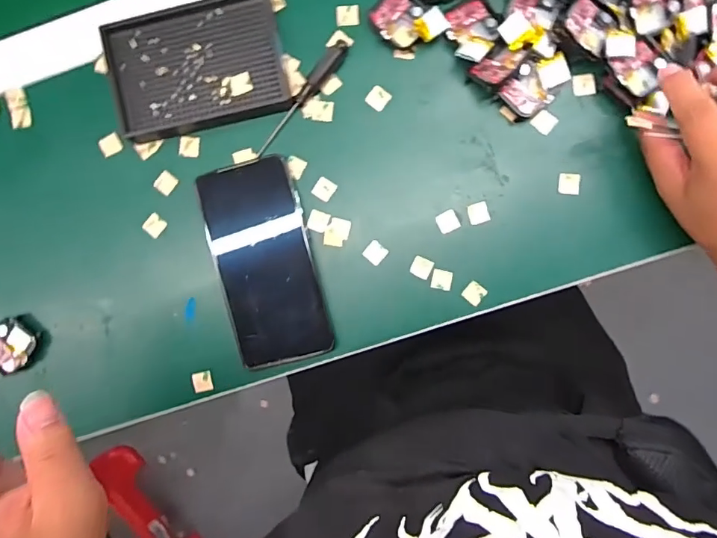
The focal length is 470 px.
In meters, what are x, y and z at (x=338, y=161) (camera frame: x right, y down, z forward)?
(-0.016, -0.088, 0.387)

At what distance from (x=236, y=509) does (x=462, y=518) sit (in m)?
0.970

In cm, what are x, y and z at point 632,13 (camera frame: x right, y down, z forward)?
(20.5, -19.1, 35.3)

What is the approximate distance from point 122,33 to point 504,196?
0.330 meters

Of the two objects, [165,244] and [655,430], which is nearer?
[165,244]

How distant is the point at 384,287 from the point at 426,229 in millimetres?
58

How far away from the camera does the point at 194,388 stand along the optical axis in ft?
1.304

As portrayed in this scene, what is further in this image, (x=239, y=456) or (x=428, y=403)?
(x=239, y=456)

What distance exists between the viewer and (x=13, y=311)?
40.4 centimetres

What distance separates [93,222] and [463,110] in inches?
12.66

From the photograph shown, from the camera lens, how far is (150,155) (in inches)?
15.55

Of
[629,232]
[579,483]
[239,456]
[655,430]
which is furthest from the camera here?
[239,456]

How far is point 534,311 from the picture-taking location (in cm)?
48.7

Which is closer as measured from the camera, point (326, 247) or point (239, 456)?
point (326, 247)

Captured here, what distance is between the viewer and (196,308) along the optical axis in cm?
39.5

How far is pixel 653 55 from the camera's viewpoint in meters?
0.351

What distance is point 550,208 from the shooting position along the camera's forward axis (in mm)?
382

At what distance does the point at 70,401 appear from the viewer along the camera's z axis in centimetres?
40.8

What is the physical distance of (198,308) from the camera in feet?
1.298

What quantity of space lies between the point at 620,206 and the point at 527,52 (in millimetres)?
140

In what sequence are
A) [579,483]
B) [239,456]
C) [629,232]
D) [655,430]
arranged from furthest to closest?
[239,456]
[655,430]
[629,232]
[579,483]

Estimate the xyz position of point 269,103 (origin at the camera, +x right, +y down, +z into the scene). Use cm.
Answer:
(-7.0, -13.2, 37.7)

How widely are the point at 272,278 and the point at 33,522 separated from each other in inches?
8.23
